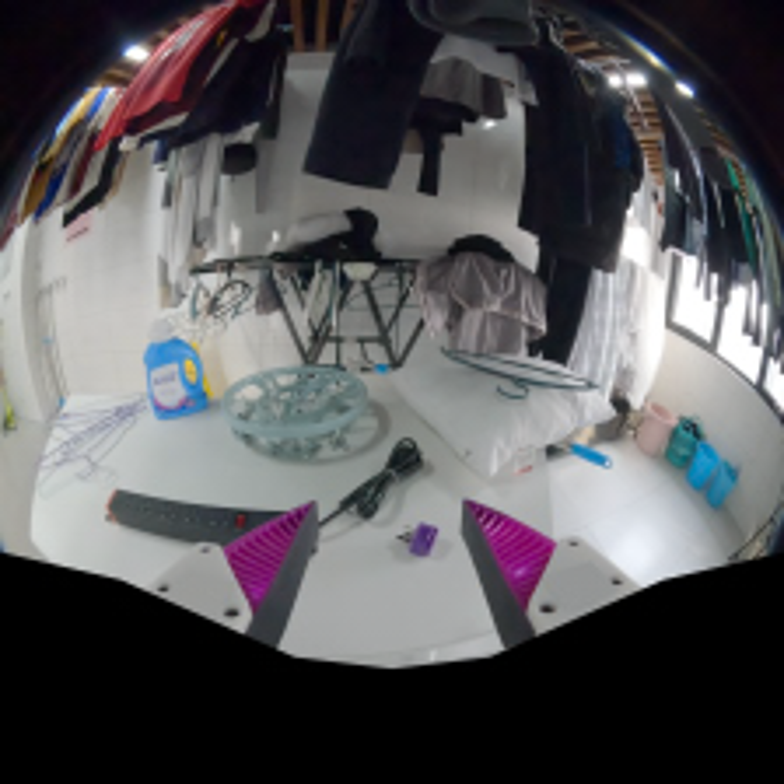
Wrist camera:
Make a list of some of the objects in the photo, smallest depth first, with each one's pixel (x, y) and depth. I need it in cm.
- black power strip: [187, 523], 31.3 cm
- white plastic package: [463, 407], 53.6 cm
- blue detergent bottle: [173, 372], 56.2 cm
- wire clothes hanger: [463, 358], 68.6 cm
- gray shirt: [481, 302], 112.7 cm
- black metal rack: [393, 355], 169.8 cm

